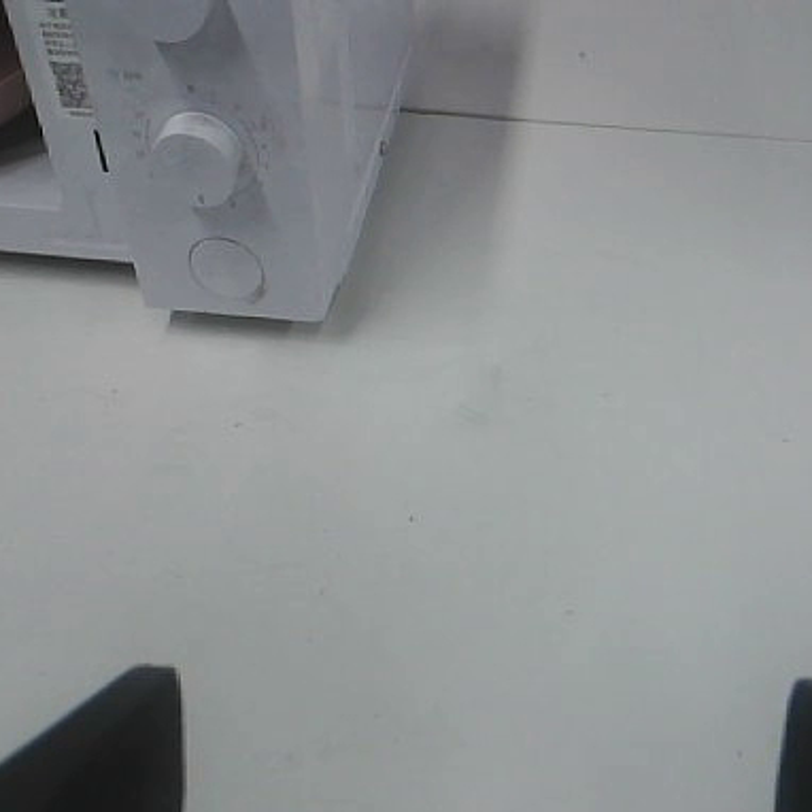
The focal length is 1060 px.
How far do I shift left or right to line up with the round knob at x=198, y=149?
left by 11.6cm

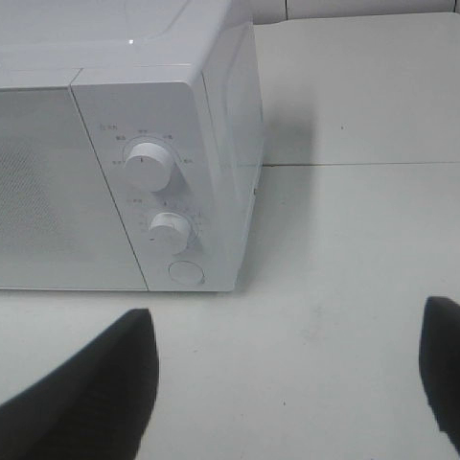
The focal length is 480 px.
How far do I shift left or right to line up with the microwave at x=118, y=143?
left by 11.3cm

